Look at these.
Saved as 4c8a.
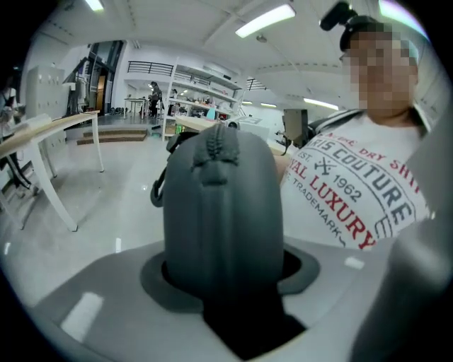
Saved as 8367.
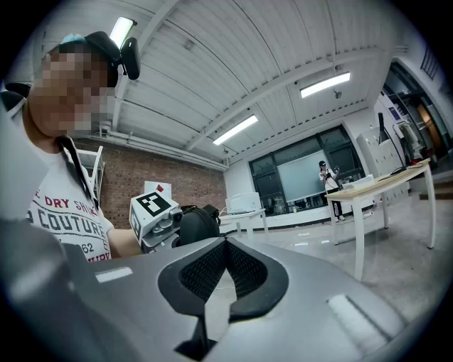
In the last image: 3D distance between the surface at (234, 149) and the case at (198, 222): 381.4 centimeters
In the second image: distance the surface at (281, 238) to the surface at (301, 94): 293.0 centimeters
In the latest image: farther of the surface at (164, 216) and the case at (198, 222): the surface at (164, 216)
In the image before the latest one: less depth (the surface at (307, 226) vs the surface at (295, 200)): the surface at (307, 226)
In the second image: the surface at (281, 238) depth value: 199.4 centimeters
